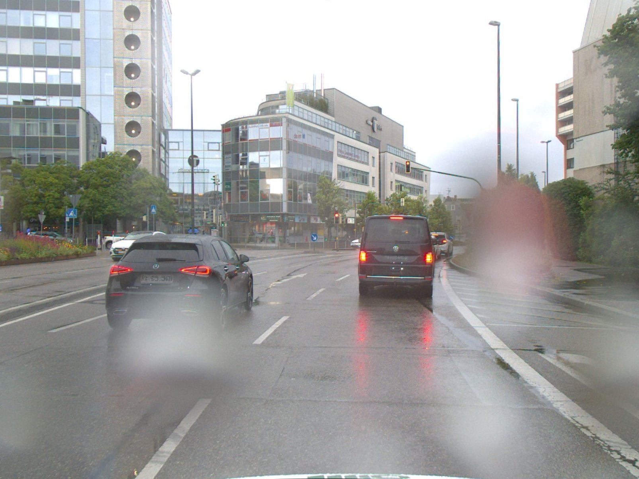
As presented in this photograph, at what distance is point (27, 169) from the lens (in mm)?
75910

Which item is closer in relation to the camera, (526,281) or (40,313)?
(40,313)

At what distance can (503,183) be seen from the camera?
2318cm

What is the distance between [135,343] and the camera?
29.5ft

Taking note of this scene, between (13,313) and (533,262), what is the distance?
1497 centimetres

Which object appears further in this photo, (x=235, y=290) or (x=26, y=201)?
(x=26, y=201)

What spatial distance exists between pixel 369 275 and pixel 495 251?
381 inches

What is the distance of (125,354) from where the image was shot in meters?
8.96

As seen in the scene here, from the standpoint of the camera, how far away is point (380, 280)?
15.4m

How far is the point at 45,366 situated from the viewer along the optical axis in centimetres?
732

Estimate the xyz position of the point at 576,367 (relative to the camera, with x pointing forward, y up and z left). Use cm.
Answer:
(753, -143, -301)

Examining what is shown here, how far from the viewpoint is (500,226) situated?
22836 millimetres

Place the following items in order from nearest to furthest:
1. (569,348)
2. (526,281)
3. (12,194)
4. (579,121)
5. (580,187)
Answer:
1. (569,348)
2. (526,281)
3. (580,187)
4. (579,121)
5. (12,194)

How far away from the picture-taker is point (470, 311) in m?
12.7

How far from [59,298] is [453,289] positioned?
1020 cm

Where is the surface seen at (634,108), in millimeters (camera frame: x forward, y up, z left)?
(22810, 4439, -11189)

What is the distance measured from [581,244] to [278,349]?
1019 inches

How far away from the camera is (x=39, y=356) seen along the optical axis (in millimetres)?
7921

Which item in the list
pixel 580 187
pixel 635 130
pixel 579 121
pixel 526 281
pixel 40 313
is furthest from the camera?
pixel 579 121

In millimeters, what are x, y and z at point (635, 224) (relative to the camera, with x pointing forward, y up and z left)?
(25129, 543, -12347)

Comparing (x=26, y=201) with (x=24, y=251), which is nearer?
(x=24, y=251)

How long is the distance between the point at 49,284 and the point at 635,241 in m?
21.2

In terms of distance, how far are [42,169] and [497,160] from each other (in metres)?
59.2
